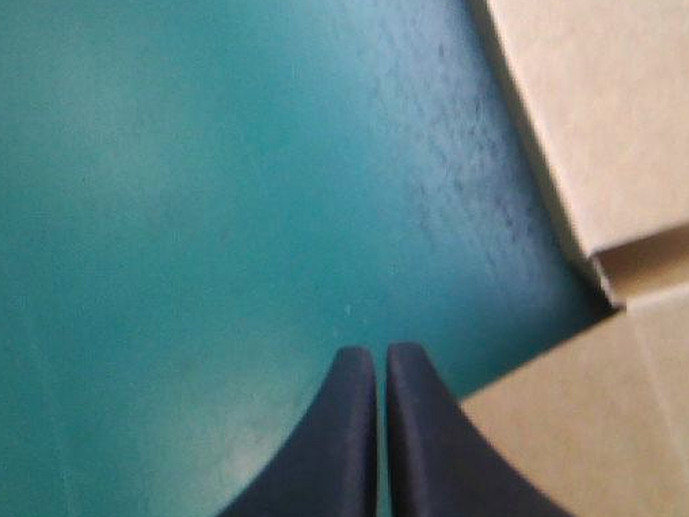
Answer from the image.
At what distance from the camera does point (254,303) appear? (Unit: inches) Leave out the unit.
13.6

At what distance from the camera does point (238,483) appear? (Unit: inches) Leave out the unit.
13.5

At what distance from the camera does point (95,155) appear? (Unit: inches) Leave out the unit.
14.6

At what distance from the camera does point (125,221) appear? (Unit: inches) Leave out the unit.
14.4

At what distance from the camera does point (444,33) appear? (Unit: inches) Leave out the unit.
13.0

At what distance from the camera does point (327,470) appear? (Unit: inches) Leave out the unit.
3.1

